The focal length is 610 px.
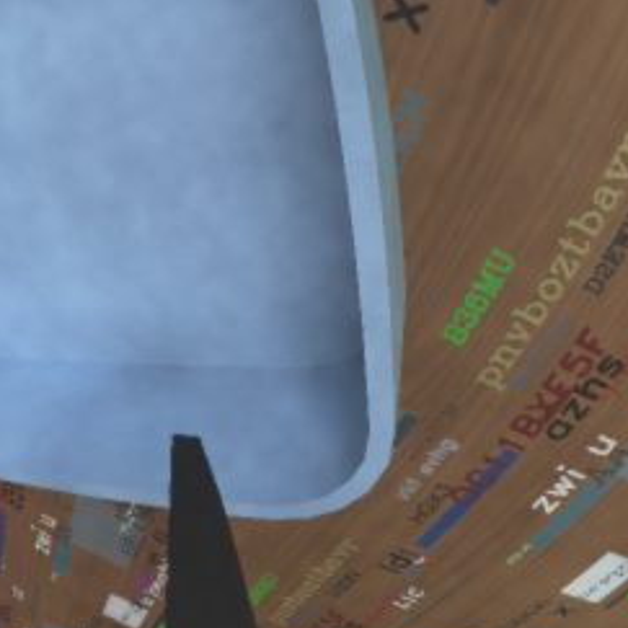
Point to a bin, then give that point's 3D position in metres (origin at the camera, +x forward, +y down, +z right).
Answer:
(68,91), at (0.215, -0.089, -0.096)

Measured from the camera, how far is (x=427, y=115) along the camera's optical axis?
206mm

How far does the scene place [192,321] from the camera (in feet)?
0.870

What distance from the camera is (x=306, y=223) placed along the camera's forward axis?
232 millimetres

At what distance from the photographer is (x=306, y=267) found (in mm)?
242

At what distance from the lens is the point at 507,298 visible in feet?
0.782

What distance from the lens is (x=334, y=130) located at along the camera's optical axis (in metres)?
0.211

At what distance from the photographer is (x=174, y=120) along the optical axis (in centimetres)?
21.7

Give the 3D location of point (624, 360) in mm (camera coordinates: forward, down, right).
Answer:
(244, 22, 138)

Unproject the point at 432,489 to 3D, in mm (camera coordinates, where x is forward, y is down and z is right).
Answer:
(300, 89, 63)

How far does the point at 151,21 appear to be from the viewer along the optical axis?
0.645 ft
